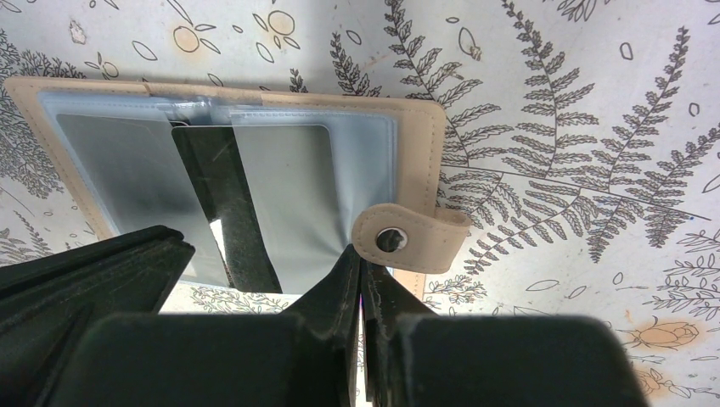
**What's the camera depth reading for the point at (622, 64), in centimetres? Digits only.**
9.5

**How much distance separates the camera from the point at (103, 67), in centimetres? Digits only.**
12.9

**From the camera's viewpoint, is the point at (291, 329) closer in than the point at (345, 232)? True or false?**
true

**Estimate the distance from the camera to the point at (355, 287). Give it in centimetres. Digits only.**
9.9

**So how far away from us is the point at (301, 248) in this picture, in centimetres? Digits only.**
15.1

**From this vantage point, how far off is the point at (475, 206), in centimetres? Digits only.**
13.1

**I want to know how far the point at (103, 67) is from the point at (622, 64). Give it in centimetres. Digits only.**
16.4

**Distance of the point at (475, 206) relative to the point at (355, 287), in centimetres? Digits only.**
5.7

